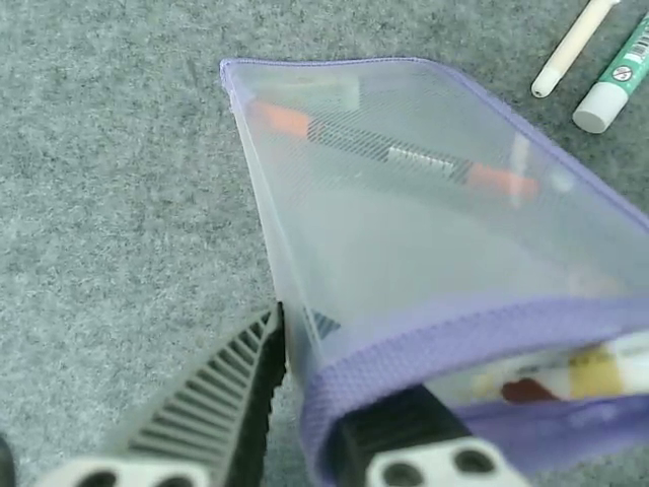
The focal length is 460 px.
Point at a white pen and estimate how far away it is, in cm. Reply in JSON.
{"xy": [589, 14], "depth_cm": 26.9}
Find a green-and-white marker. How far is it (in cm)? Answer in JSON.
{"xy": [606, 96], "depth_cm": 26.2}
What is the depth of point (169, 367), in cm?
26.1
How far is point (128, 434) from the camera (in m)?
0.081
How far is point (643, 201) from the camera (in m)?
0.283
